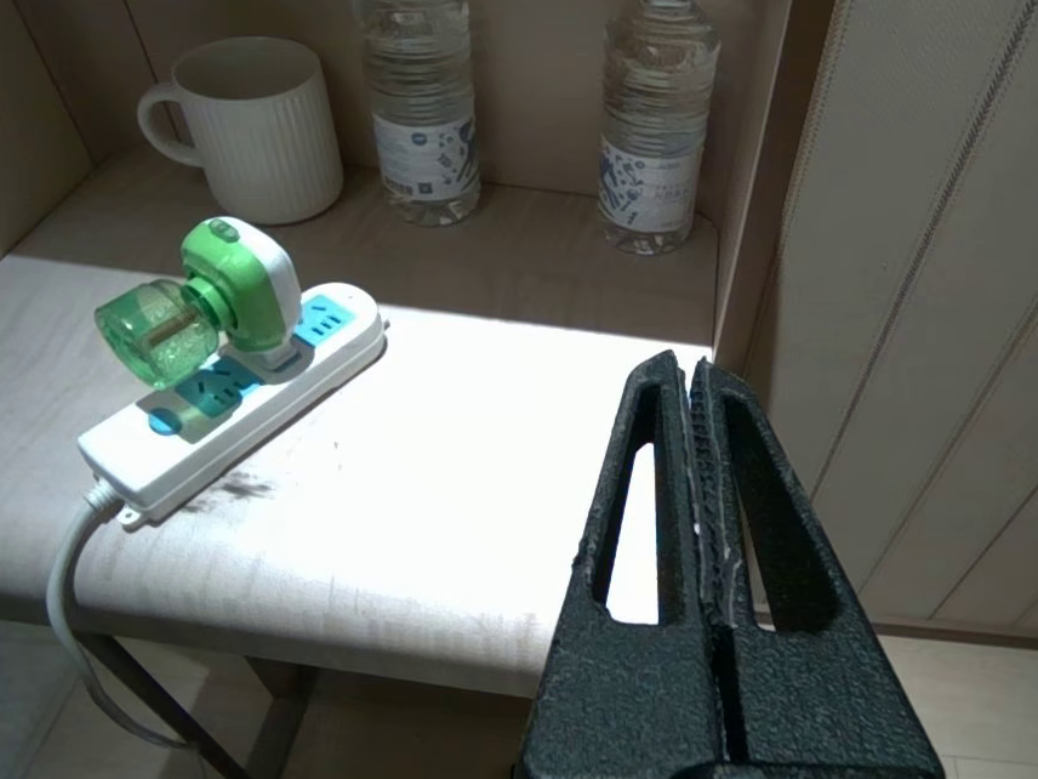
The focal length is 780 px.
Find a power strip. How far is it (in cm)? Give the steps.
Location: (182, 435)
Edge pixels: (112, 483), (378, 312)
Size in the image = √((378 − 112)² + (483 − 312)²) = 316 px
Physical size ≈ 17.5 cm
Depth = focal length × physical size ÷ size in the image = 780 × 17.5 ÷ 316 = 43.2 cm
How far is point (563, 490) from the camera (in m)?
0.436
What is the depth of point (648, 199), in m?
0.564
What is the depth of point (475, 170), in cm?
60.3
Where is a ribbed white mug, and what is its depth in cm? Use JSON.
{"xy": [290, 174], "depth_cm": 57.3}
